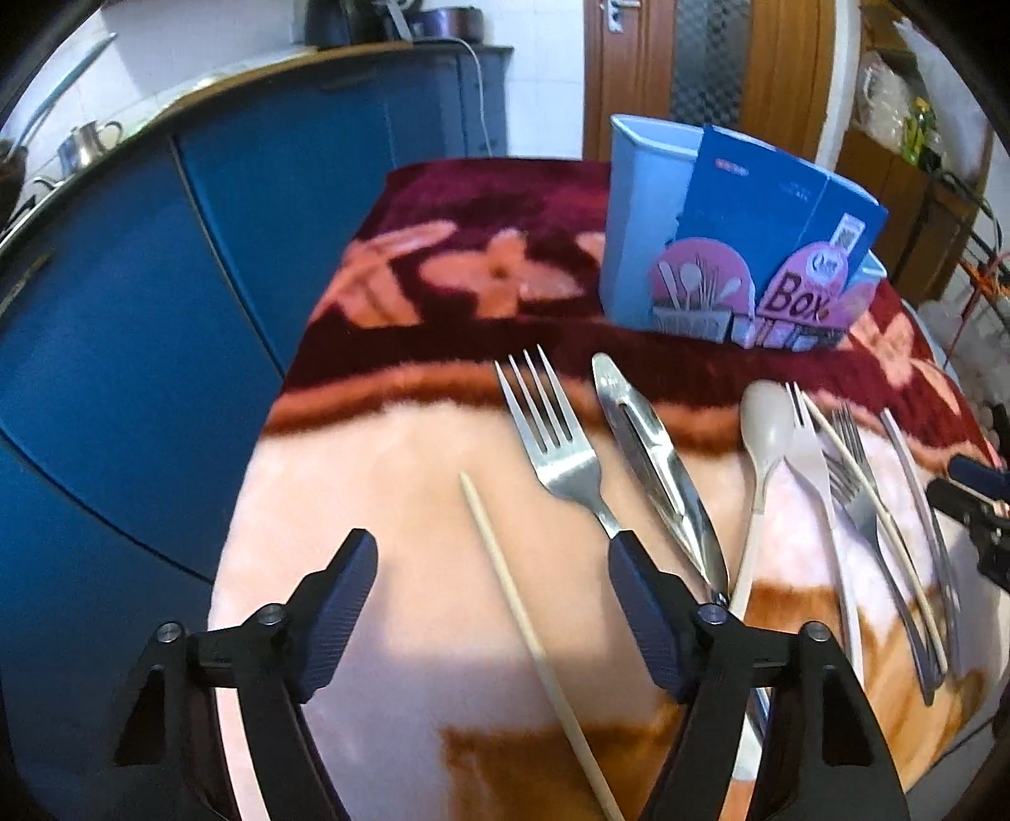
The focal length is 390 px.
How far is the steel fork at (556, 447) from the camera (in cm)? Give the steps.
Real size ≈ 2.6 cm
Opposite edges: (530, 461), (584, 434)
Apparent size = √((584 - 530)² + (461 - 434)²) = 60 px
Depth = focal length · real size / apparent size = 390 · 2.6 / 60 = 16.9 cm
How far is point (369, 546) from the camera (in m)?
0.11
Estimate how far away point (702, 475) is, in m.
0.15
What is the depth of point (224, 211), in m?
0.38
